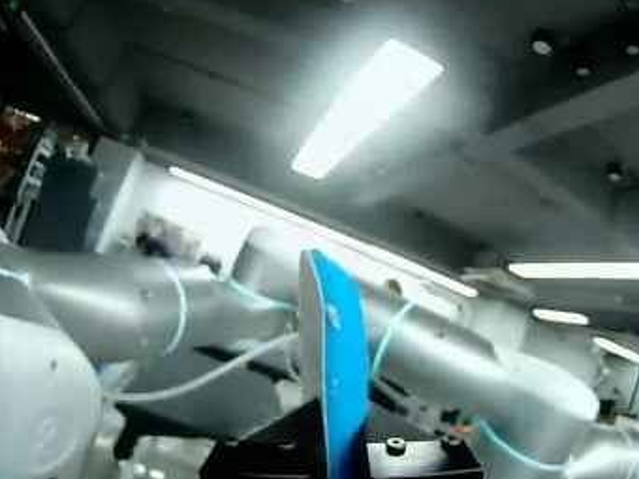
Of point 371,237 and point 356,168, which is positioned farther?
point 371,237

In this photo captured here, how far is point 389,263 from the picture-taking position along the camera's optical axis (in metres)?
5.108

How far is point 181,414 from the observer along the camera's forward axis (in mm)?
1340

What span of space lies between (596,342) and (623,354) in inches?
18.48

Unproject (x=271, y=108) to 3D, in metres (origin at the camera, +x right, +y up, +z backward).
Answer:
(-0.475, 1.293, -3.745)

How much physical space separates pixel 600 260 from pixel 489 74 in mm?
2312

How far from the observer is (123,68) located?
4050 mm

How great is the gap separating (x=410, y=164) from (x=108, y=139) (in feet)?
13.574

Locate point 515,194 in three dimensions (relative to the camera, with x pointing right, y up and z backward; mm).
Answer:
(1814, 438, -3364)

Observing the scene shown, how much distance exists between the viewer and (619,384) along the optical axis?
423.0 centimetres

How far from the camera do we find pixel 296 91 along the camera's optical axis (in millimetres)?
3309

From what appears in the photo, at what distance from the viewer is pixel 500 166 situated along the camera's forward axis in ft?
10.126

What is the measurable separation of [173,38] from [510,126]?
291.1 cm

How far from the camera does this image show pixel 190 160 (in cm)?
479.3

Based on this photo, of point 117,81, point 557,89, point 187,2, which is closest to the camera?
point 557,89

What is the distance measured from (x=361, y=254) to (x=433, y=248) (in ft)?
3.021

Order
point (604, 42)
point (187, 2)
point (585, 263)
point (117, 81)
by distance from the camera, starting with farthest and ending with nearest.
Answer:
1. point (117, 81)
2. point (585, 263)
3. point (187, 2)
4. point (604, 42)

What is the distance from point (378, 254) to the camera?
508.7 centimetres

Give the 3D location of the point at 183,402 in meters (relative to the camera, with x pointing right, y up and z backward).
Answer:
(-0.564, -0.659, -1.462)

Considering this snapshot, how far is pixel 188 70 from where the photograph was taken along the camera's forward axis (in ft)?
11.741

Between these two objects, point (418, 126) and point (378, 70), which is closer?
point (378, 70)

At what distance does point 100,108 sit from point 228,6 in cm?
266.4

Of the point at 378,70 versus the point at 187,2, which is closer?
the point at 378,70
